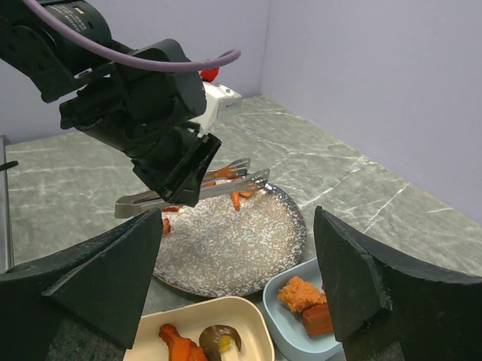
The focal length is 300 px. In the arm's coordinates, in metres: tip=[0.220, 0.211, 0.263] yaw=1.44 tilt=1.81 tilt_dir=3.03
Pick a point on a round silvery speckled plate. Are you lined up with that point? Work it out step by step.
Round silvery speckled plate: pixel (220, 251)
Spot straight below the gripper: below the picture
Offset right in the picture ≈ -0.021 m
Offset up in the picture ≈ 0.183 m
Picture right, in the arm's axes = (cos(yaw), sin(yaw)) = (cos(1.44), sin(1.44)) = (0.130, 0.991)
Picture up, in the arm's axes = (-sin(yaw), cos(yaw)) = (-0.991, 0.130)
Move = offset right × picture right + offset up × picture up = -0.021 × (0.130, 0.991) + 0.183 × (-0.991, 0.130) = (-0.184, 0.003) m
Target = tip + move = (0.220, 0.211) + (-0.184, 0.003) = (0.036, 0.214) m
Length of the move = √((-0.184)² + 0.003²) = 0.184 m
Lined up (within 0.02 m)? 0.184 ≥ 0.02, so no
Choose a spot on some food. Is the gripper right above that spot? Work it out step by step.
Food: pixel (216, 338)
Spot straight below the gripper: below the picture
Offset right in the picture ≈ -0.015 m
Offset up in the picture ≈ 0.053 m
Picture right, in the arm's axes = (cos(yaw), sin(yaw)) = (cos(1.44), sin(1.44)) = (0.130, 0.991)
Picture up, in the arm's axes = (-sin(yaw), cos(yaw)) = (-0.991, 0.130)
Move = offset right × picture right + offset up × picture up = -0.015 × (0.130, 0.991) + 0.053 × (-0.991, 0.130) = (-0.054, -0.008) m
Target = tip + move = (0.220, 0.211) + (-0.054, -0.008) = (0.166, 0.203) m
Length of the move = √((-0.054)² + (-0.008)²) = 0.055 m
Lined up (within 0.02 m)? 0.055 ≥ 0.02, so no
